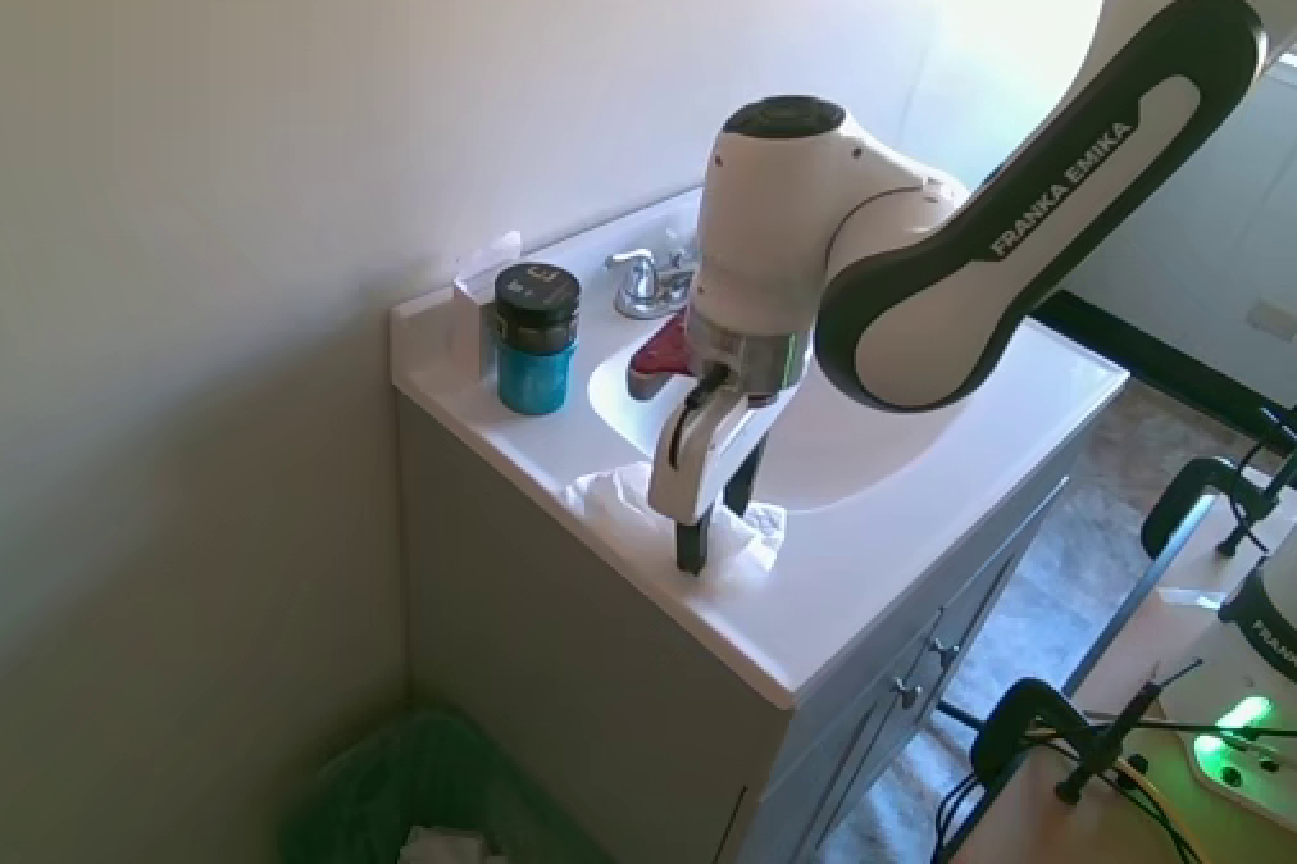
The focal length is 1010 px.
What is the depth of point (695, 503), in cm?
65.9
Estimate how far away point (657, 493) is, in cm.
66.5
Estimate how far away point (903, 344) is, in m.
0.525
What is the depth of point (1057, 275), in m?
0.508
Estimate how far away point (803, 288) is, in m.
0.624
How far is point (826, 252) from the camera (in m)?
0.615
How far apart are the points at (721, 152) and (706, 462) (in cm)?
19.0
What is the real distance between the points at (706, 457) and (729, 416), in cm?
3.4
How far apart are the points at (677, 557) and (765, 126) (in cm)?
33.0
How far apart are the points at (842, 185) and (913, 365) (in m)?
0.127
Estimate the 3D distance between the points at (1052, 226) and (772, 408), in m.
0.287
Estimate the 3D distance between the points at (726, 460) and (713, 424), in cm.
5.3
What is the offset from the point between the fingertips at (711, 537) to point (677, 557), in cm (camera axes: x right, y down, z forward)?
-2.8, 1.2, -4.0
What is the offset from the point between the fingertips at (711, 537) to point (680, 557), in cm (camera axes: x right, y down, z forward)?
-2.6, 1.2, -4.2
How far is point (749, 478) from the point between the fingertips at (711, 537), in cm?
5.6
